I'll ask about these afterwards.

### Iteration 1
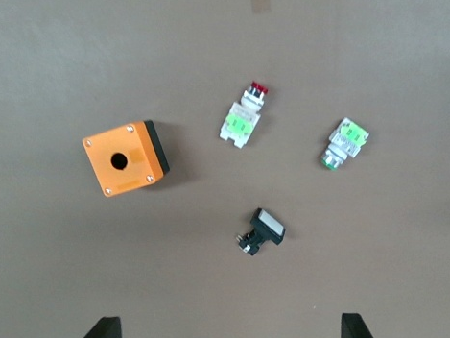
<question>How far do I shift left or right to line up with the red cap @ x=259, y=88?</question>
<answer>1.3 centimetres to the right, more or less.</answer>

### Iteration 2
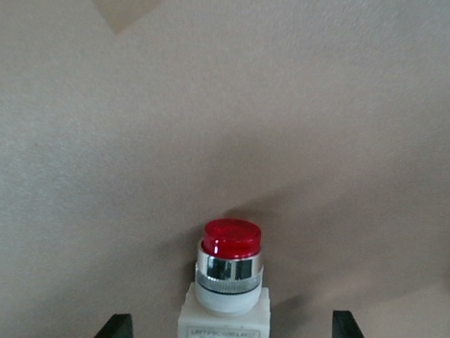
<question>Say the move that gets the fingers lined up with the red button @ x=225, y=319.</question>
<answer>About 0.2 centimetres to the left and 0.8 centimetres up.</answer>
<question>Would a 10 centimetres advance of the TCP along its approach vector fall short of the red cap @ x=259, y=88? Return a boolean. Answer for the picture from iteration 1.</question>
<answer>true</answer>
